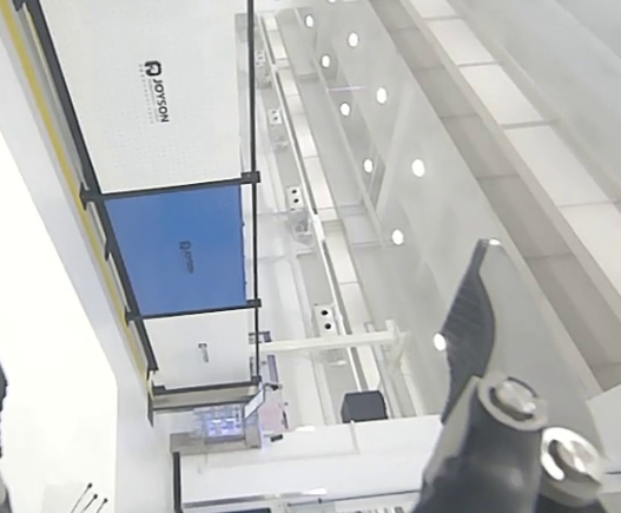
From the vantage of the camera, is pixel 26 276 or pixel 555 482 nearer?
pixel 555 482

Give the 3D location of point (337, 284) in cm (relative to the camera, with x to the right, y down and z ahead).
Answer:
(25.4, 28.5, 579.7)

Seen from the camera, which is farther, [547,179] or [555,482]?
[547,179]

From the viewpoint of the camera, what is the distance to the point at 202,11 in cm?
192.8

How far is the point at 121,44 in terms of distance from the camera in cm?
200.5

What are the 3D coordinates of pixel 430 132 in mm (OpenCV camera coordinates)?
(1045, -1113, 5039)

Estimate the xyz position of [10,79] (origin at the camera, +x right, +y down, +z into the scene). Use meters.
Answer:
(-1.145, -0.677, 1.849)

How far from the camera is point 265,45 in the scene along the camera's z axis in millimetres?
6203

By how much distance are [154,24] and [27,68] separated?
1.915 feet

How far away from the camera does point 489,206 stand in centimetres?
442.1

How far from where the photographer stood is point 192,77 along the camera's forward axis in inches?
86.47

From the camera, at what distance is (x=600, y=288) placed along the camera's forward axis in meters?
3.525

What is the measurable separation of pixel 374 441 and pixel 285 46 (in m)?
4.580

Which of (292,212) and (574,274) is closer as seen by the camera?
(574,274)

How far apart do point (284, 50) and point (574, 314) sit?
4.301 m

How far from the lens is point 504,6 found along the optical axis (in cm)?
414.4

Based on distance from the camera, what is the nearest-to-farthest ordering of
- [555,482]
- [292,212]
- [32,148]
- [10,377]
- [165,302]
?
[555,482], [10,377], [32,148], [165,302], [292,212]

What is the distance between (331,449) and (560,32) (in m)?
3.197

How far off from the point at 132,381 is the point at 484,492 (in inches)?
158.48

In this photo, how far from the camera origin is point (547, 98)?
3963mm

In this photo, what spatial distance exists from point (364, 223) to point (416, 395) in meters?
1.836

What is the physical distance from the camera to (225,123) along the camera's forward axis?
2447mm

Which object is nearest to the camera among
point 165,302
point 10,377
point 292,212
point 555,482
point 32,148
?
point 555,482
